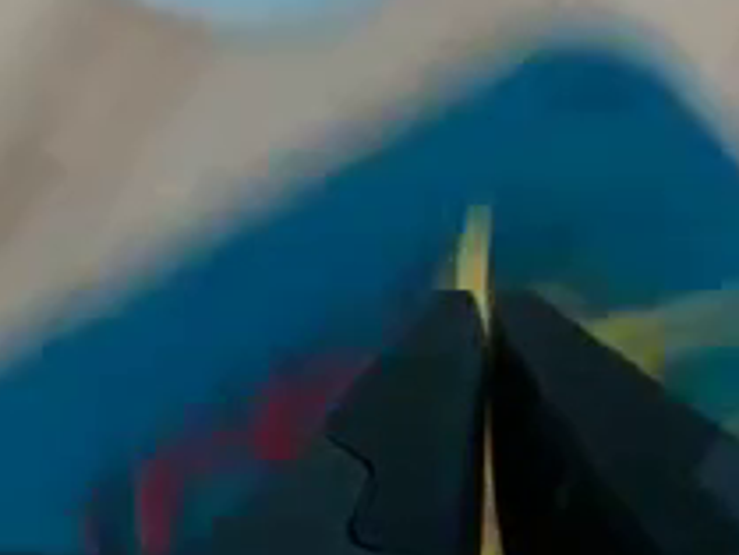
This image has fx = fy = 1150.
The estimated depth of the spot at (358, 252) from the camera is 232 mm.
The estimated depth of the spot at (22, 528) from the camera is 235 mm.
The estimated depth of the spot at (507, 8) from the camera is 283 mm.
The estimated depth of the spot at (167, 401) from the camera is 233 mm.
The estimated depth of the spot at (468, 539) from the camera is 70 mm.
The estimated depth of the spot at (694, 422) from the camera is 79 mm.
